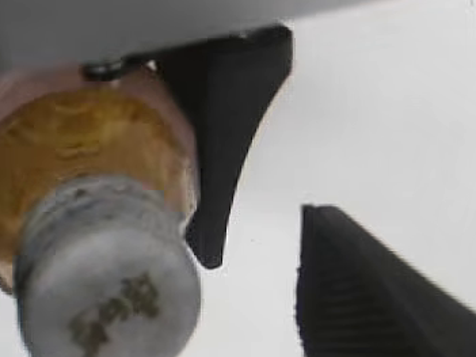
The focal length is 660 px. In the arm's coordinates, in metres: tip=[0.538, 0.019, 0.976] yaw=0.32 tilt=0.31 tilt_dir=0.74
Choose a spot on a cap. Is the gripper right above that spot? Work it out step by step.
Cap: pixel (105, 299)
Spot straight below the gripper: (139, 261)
Gap right in the image ≈ -0.010 m
Gap up in the image ≈ 0.003 m
Image right, in the arm's axes = (cos(yaw), sin(yaw)) = (cos(0.32), sin(0.32)) = (0.949, 0.315)
Image up, in the arm's axes = (-sin(yaw), cos(yaw)) = (-0.315, 0.949)
Move = gap right × image right + gap up × image up = -0.010 × (0.949, 0.315) + 0.003 × (-0.315, 0.949) = (-0.010, 0.000) m
Goal = tip + move = (0.538, 0.019) + (-0.010, 0.000) = (0.528, 0.019) m
Distance to move = √((-0.010)² + 0.000²) = 0.010 m
Lined up (within 0.02 m)? 0.010 < 0.02, so yes
